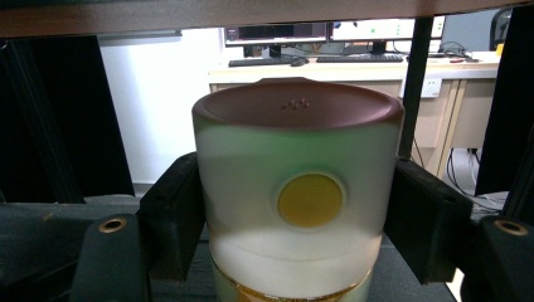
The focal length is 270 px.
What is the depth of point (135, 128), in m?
1.519
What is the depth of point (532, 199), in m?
1.020
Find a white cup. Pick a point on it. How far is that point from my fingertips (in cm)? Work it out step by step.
Where the fingertips would meet: pixel (287, 172), depth ≈ 11.2 cm
White cup: pixel (299, 194), depth ≈ 6.5 cm
Ahead = object depth - fingertip depth = 6.5 - 11.2 = -4.7 cm
Right of the fingertips ≈ -0.1 cm
Down from the fingertips ≈ 0.2 cm
Straight-line distance = √(ahead² + right² + down²) = √((-4.7)² + (-0.1)² + 0.2²) = 4.7 cm
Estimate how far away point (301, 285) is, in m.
0.076
